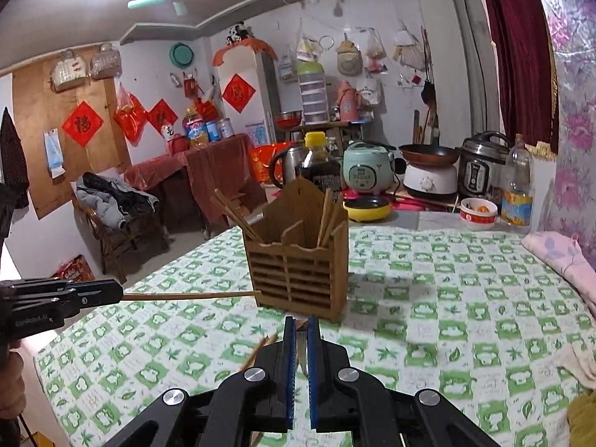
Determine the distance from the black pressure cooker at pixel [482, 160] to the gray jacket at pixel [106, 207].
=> 220.5cm
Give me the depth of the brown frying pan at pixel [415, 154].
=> 82.3cm
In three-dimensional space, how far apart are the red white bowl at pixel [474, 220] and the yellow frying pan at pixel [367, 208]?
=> 32.7cm
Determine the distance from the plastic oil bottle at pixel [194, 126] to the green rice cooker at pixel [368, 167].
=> 146.7cm
